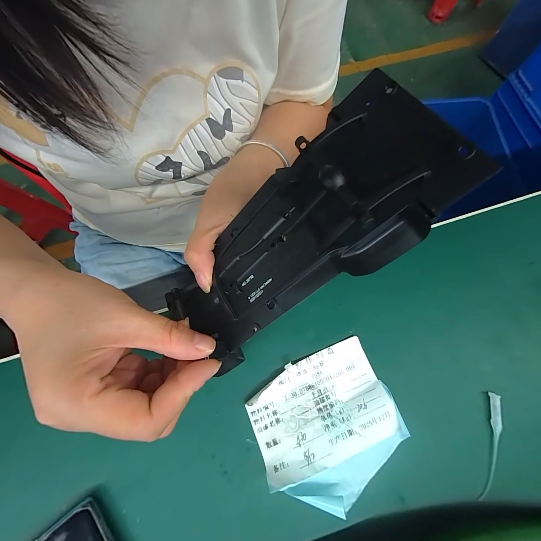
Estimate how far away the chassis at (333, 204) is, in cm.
12.7
